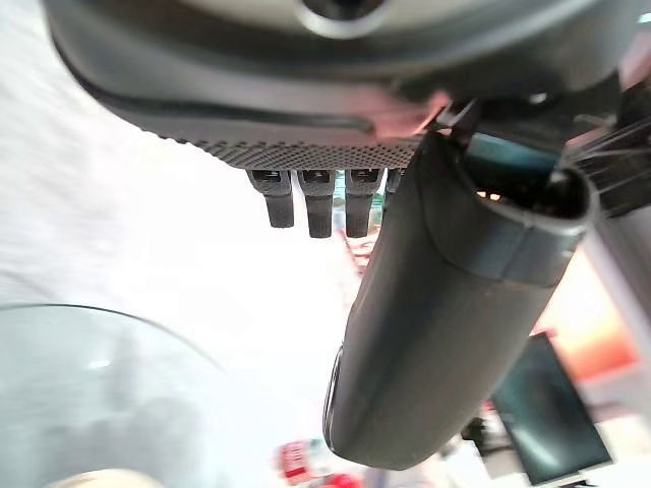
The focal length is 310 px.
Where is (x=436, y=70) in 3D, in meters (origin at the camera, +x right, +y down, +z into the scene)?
(0.014, -0.027, 0.045)

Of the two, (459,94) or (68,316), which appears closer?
(459,94)

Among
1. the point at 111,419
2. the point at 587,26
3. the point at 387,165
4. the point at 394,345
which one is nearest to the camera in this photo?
the point at 587,26

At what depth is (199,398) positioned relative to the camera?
46.0 cm

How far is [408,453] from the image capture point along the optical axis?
85 mm

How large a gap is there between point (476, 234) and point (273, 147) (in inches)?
1.93

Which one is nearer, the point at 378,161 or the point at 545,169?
the point at 545,169

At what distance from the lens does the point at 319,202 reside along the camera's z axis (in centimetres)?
16.5

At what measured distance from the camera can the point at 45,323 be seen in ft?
1.035

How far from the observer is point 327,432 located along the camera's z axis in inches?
3.75

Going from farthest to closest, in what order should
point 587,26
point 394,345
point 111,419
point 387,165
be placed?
point 111,419 → point 387,165 → point 394,345 → point 587,26

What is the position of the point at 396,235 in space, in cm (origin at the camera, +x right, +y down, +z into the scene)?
(1.1, -0.4, 6.0)

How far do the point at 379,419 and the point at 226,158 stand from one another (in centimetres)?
7.8

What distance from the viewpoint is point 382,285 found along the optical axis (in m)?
0.064

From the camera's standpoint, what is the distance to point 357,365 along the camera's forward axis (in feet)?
0.250

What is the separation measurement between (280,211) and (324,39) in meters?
0.116

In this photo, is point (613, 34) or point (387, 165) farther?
point (387, 165)

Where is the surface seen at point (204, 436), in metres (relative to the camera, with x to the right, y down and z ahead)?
(-0.191, 0.255, 0.440)

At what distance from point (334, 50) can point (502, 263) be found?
40mm

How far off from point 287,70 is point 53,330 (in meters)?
0.413

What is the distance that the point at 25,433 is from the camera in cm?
26.3

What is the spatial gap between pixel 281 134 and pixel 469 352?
0.189 feet

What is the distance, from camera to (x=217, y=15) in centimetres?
4.3
